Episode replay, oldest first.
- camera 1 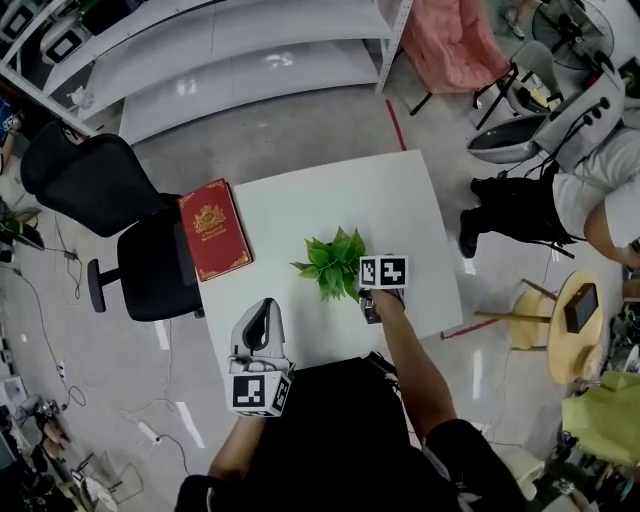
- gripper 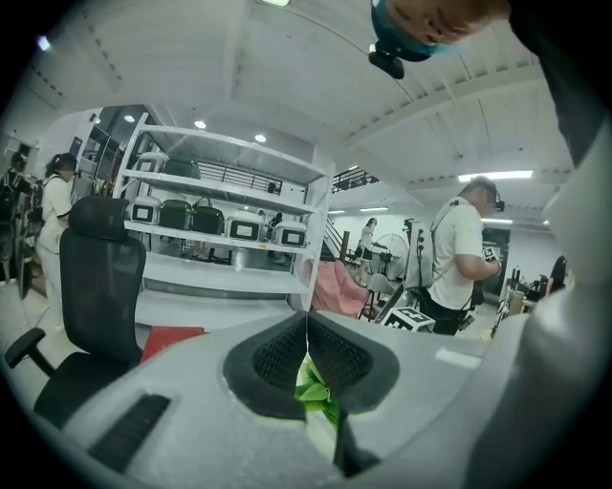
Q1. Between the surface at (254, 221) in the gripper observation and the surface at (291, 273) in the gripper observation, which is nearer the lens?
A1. the surface at (254, 221) in the gripper observation

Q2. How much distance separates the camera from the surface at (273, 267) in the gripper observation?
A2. 3.62 m

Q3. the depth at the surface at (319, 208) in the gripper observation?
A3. 1.58 m

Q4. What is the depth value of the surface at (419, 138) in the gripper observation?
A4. 1.59 m

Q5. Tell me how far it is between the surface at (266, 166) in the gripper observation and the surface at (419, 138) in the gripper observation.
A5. 2.31 m

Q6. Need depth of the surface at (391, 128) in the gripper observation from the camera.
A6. 1.41 m

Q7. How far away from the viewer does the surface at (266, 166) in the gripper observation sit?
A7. 1.51 m

